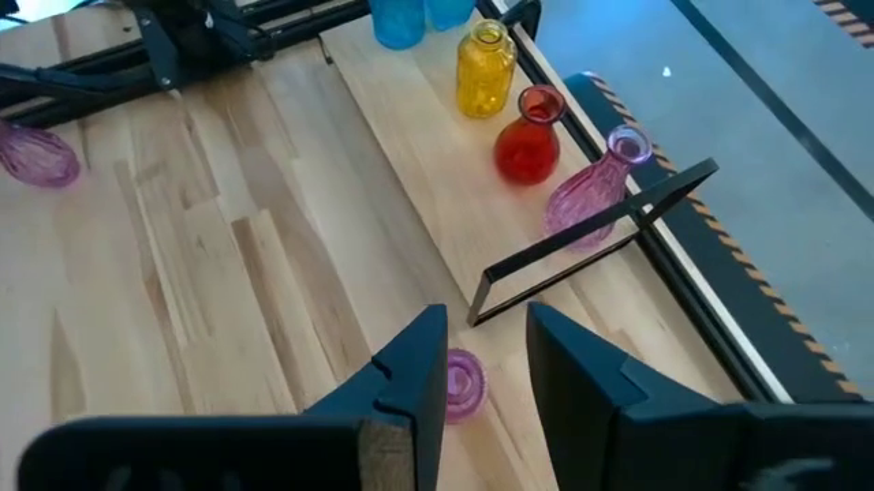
If the image is revealed gradually from the bottom up, which of the red vase at [526, 145] or the yellow vase at [486, 48] appears first?
=> the red vase
Trimming the picture strip by strip from its top, does the red vase at [526, 145] survive longer than the yellow vase at [486, 48]?
=> yes
